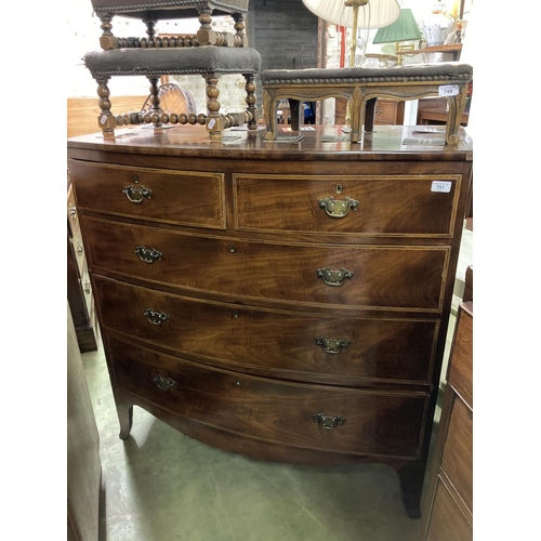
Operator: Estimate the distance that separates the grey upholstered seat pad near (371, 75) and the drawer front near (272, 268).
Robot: Best guess: 0.57 meters.
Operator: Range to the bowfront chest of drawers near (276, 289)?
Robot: About 1.71 meters.
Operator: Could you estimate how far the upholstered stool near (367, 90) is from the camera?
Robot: Maybe 1.59 meters.
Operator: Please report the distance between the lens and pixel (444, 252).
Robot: Maybe 1.56 meters.
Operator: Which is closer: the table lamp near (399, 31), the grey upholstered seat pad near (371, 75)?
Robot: Should be the grey upholstered seat pad.
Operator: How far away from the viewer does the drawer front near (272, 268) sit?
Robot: Approximately 1.68 meters.
